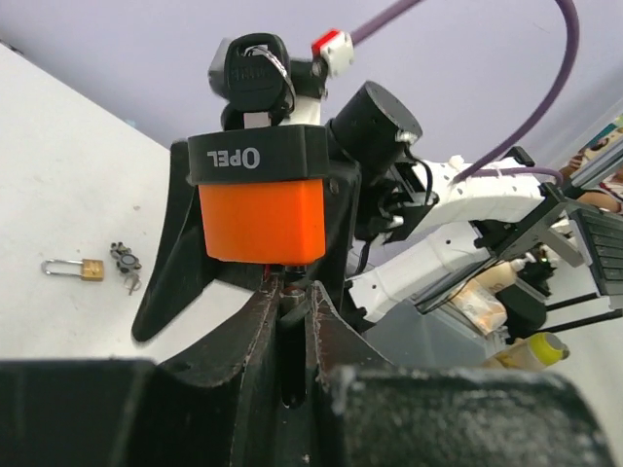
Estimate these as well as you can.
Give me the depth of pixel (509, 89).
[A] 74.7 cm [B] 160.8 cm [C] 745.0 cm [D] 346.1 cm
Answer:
A
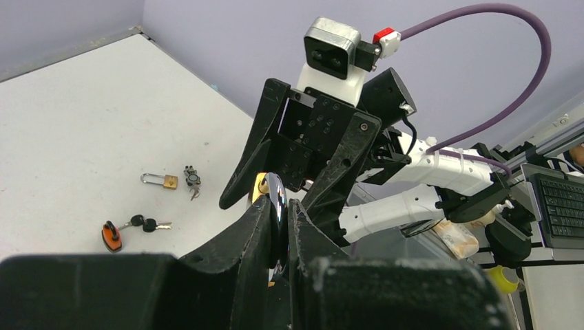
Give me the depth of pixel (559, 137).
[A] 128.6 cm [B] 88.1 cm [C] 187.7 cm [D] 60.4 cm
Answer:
D
